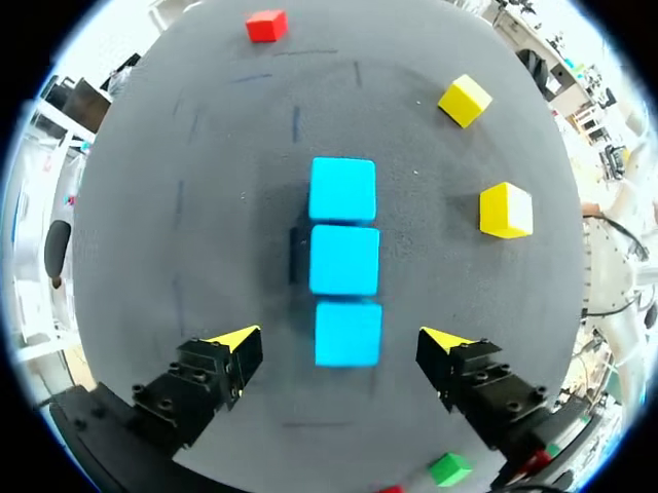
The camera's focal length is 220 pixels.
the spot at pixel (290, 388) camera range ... 11.8 centimetres.
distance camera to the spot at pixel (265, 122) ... 12.6 centimetres.
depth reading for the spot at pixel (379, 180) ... 12.9 centimetres.
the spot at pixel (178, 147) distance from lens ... 12.0 centimetres.
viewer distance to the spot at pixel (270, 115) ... 12.6 centimetres.
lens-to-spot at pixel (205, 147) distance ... 12.2 centimetres.
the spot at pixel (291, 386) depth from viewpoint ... 11.8 centimetres.
